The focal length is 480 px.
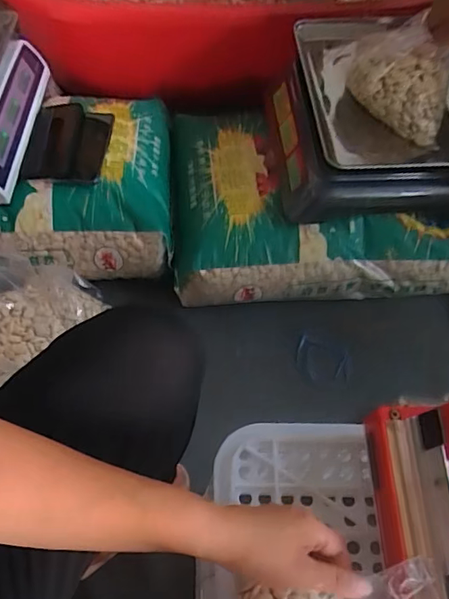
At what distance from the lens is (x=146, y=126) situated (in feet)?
3.053

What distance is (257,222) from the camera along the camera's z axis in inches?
33.61

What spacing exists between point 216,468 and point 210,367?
0.379m

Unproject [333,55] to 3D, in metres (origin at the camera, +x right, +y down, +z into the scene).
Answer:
(0.172, -0.385, 0.922)

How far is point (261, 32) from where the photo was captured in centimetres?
95.3

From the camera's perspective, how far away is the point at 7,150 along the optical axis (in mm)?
781

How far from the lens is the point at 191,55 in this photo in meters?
1.008

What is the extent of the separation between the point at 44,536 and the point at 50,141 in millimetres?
954

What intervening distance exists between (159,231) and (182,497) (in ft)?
1.838

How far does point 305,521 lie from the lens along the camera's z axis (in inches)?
13.37

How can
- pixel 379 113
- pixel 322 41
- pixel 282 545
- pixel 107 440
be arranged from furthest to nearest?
pixel 322 41
pixel 379 113
pixel 107 440
pixel 282 545

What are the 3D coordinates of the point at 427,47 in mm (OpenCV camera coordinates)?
(256, -310, 738)

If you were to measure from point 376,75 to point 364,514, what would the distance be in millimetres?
604

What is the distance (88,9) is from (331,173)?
1.719 feet

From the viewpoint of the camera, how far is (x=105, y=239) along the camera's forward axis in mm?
818

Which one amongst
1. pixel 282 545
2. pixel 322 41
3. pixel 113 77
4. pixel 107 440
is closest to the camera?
pixel 282 545

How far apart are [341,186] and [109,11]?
1.682 feet

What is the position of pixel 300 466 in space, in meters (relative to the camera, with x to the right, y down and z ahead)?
(0.073, 0.163, 0.452)

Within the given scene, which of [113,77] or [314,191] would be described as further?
[113,77]

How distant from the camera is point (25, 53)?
90.4 cm

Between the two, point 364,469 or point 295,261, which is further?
point 295,261

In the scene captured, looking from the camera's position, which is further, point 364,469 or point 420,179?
point 420,179

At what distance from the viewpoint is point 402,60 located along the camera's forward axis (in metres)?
0.754
